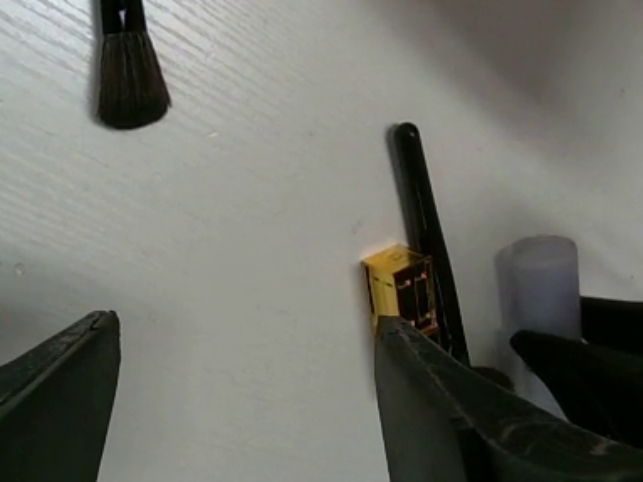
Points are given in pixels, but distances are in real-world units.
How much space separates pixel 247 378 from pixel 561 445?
217mm

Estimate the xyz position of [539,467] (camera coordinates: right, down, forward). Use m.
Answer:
(0.021, 0.022, 0.066)

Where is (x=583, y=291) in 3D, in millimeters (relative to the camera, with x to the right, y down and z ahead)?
(155, 30, 404)

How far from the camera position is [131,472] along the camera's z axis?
26.3 cm

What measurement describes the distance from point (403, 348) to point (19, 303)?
157 millimetres

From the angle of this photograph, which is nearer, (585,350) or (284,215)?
(284,215)

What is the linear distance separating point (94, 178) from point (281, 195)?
0.08 meters

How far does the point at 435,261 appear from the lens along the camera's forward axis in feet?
1.03

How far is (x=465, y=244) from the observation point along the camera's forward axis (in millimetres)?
338

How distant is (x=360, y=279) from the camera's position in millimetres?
305

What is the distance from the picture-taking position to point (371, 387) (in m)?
0.33

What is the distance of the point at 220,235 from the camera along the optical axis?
260 millimetres

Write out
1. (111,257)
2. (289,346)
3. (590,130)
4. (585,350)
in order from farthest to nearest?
1. (590,130)
2. (585,350)
3. (289,346)
4. (111,257)

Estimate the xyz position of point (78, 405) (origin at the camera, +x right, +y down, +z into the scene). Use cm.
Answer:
(-4.4, 3.0, 11.6)

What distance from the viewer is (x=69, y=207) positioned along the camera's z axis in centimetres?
22.5

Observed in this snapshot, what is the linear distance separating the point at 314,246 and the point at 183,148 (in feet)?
0.24

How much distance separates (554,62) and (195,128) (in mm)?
197

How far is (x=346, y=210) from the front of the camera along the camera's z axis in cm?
29.1

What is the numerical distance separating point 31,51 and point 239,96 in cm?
7.7

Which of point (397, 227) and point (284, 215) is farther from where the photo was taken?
point (397, 227)

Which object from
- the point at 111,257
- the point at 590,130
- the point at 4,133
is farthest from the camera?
the point at 590,130

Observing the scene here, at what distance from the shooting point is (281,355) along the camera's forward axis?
29.0 centimetres
